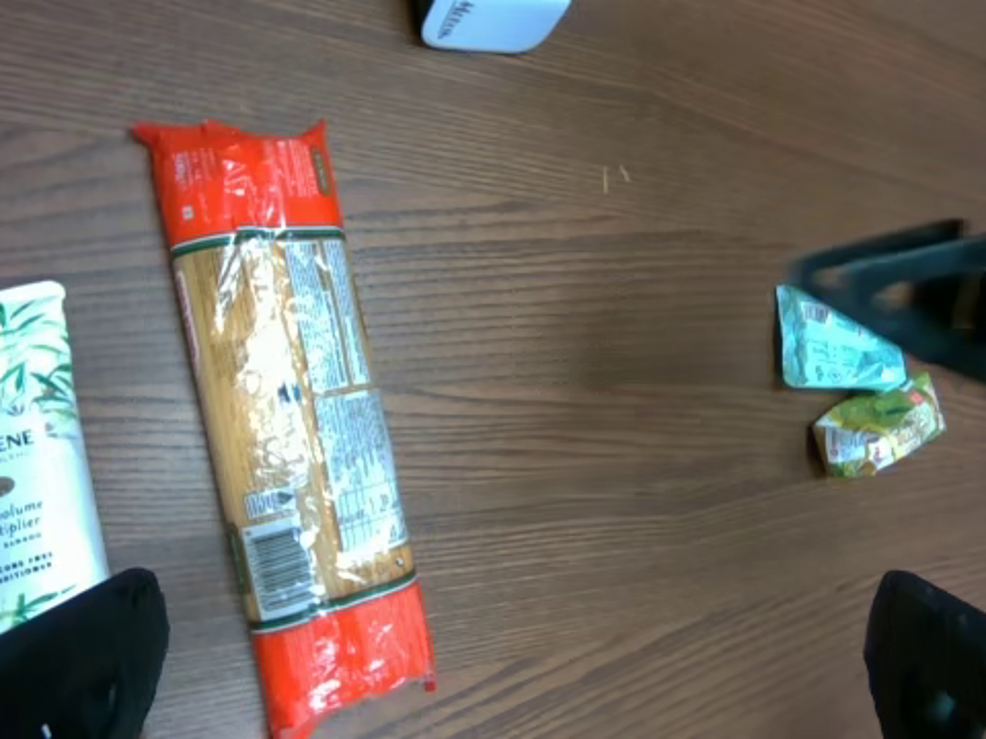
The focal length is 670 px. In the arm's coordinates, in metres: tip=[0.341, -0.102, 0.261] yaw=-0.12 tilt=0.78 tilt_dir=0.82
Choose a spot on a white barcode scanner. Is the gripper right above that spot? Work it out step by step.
White barcode scanner: at (496, 29)
Going straight down, the gripper lands at: (234, 510)
Gap right in the image: about 0.131 m
Gap up in the image: about 0.286 m
Image right, in the arm's axes = (cos(yaw), sin(yaw)) = (cos(-0.12), sin(-0.12)) = (0.993, -0.120)
Image up, in the arm's axes = (-sin(yaw), cos(yaw)) = (0.120, 0.993)
Move = gap right * image right + gap up * image up = 0.131 * (0.993, -0.120) + 0.286 * (0.120, 0.993) = (0.164, 0.268) m
Target = tip + move = (0.341, -0.102) + (0.164, 0.268) = (0.505, 0.166) m
Distance to move = sqrt(0.164^2 + 0.268^2) = 0.314 m
Lined up (within 0.02 m)? 0.314 >= 0.02, so no
